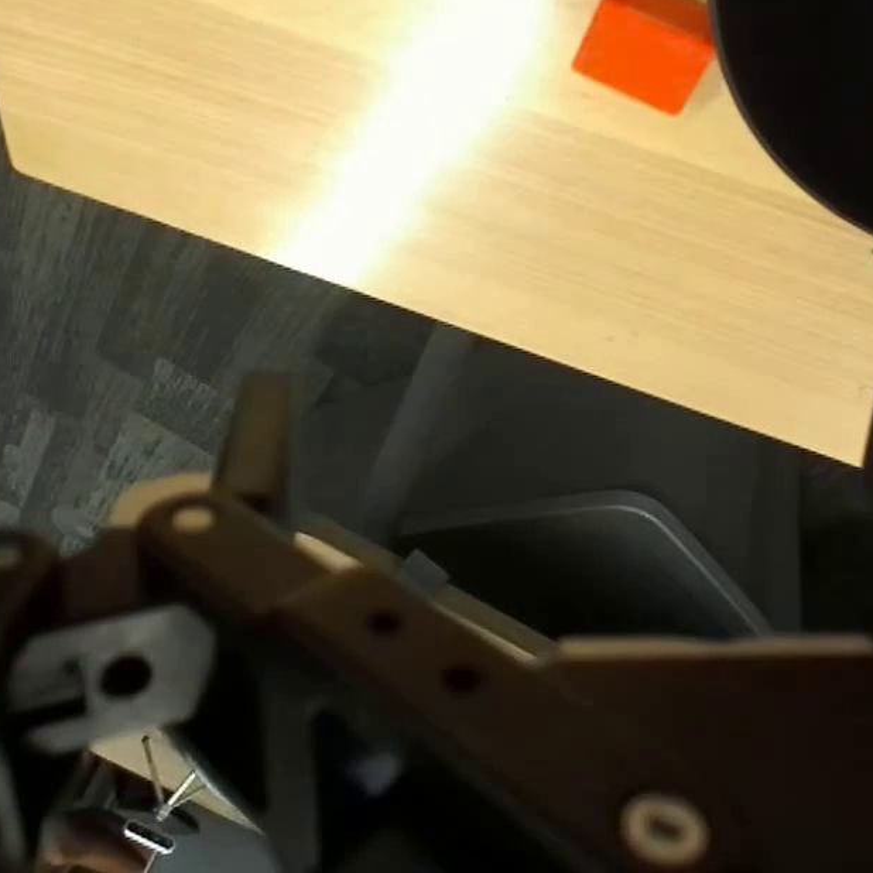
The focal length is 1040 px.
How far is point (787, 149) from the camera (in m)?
0.275
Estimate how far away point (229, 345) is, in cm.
204.2
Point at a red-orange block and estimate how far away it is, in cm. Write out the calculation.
Position in the image: (647, 44)
Edge pixels: (593, 15), (705, 67)
Apparent size = sqrt((705 - 593)**2 + (67 - 15)**2) = 123 px
True size ~ 3.7 cm
Depth = focal length * true size / apparent size = 1040 * 3.7 / 123 = 31.3 cm
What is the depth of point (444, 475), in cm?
150.3
